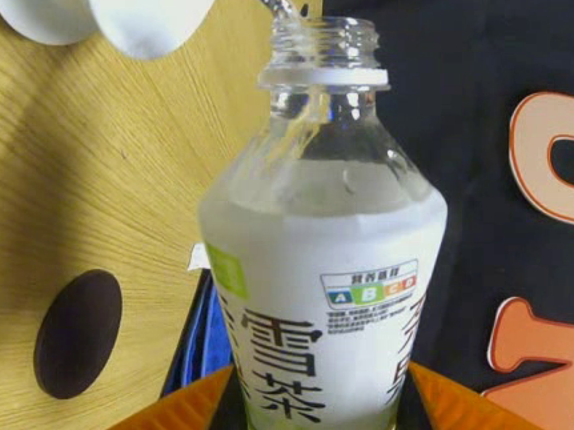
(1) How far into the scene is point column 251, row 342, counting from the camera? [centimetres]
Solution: It's about 9.7cm away.
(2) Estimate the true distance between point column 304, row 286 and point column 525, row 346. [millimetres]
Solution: Best guess: 520mm.
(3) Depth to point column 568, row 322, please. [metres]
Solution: Close to 0.468m.
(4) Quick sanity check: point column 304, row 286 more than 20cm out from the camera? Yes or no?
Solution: no
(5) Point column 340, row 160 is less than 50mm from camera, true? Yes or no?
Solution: no
